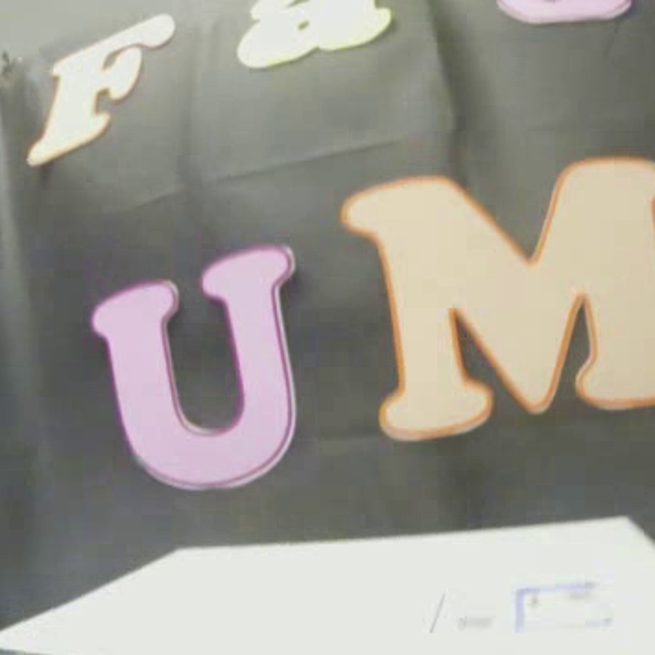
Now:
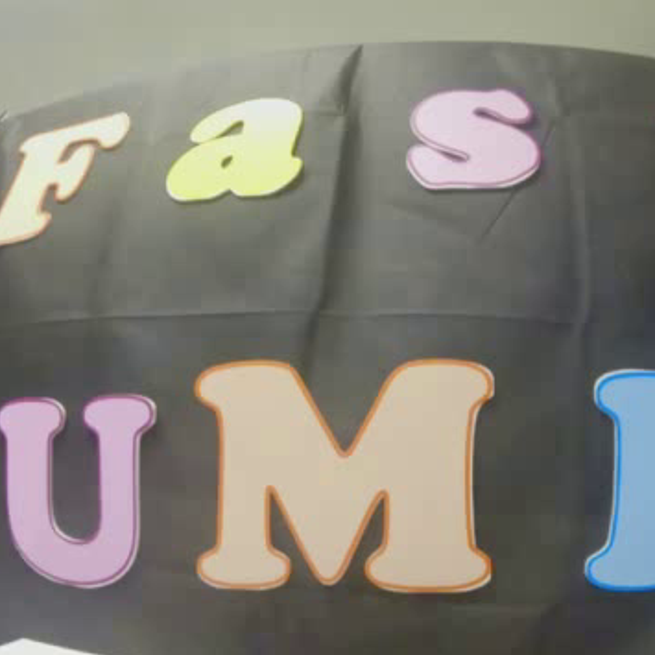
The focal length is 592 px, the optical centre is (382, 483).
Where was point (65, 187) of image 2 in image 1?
[118, 88]
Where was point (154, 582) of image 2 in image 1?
[320, 454]
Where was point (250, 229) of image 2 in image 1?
[352, 75]
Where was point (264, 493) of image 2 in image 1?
[448, 317]
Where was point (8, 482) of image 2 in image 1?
[117, 388]
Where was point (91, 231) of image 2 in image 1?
[162, 115]
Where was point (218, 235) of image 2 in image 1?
[317, 86]
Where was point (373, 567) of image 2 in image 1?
[586, 383]
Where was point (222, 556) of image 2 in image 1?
[409, 399]
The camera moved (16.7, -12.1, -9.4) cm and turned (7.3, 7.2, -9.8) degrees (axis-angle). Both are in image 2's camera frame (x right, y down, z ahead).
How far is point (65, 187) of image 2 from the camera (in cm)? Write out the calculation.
Same point in image 1: (118, 88)
Lens distortion: too large to triangulate
Depth by eye ≈ 81.2 cm
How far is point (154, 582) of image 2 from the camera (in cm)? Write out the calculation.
Same point in image 1: (320, 454)
Lens distortion: too large to triangulate
Depth by eye ≈ 75.1 cm
